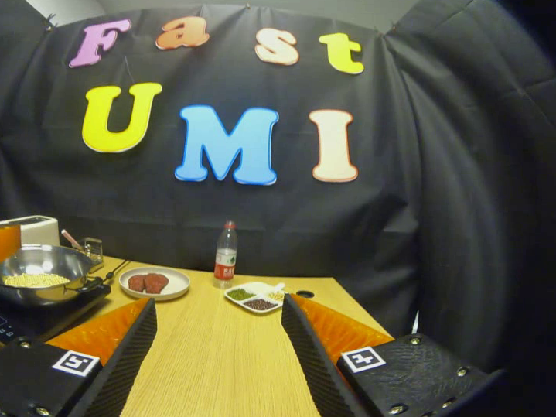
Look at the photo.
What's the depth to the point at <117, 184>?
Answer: roughly 74.2 centimeters
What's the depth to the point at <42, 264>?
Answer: roughly 37.2 centimeters
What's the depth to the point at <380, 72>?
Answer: roughly 88.4 centimeters
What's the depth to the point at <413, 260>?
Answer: roughly 80.5 centimeters
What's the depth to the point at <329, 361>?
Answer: roughly 7.6 centimeters
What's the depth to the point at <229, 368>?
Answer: roughly 34.0 centimeters
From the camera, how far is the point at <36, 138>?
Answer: roughly 60.7 centimeters
